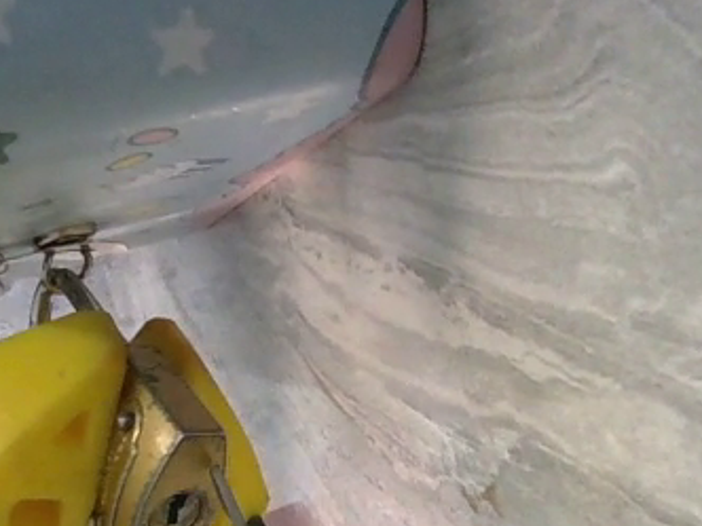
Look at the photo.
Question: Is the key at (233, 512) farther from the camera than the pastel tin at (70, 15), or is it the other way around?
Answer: key

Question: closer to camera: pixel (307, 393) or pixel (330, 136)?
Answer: pixel (330, 136)

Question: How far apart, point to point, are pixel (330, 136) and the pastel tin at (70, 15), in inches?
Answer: 2

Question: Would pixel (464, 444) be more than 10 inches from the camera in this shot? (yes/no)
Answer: no

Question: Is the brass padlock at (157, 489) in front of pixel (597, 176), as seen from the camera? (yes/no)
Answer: no

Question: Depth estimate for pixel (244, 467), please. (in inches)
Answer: 5

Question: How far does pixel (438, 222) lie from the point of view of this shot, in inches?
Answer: 4

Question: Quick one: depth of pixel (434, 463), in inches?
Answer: 5

